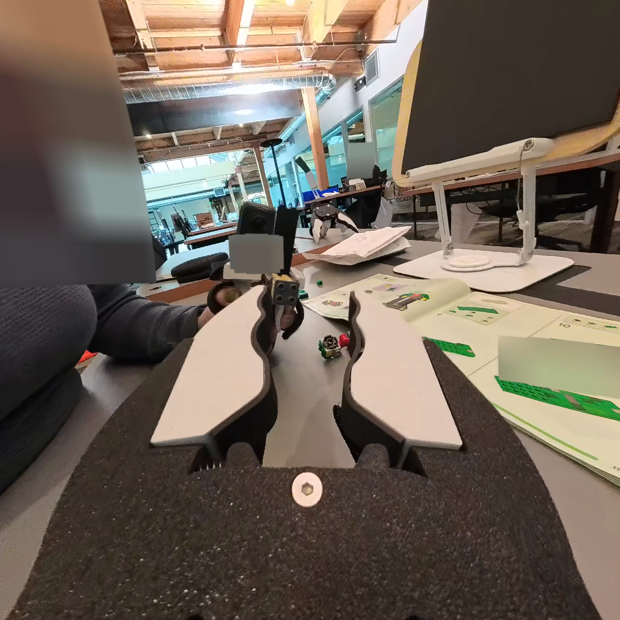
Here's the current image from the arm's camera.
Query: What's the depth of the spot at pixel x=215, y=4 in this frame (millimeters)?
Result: Its depth is about 3450 millimeters.
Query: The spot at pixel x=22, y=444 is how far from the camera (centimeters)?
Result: Approximately 22.2 centimeters.
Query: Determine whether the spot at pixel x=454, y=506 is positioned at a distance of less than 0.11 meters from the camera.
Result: yes
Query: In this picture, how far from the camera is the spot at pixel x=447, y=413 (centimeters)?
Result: Looks like 6.8 centimeters.
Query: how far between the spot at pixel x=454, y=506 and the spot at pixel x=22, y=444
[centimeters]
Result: 33.4 centimeters or so.
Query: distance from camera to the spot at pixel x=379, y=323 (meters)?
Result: Roughly 0.099 meters from the viewpoint.
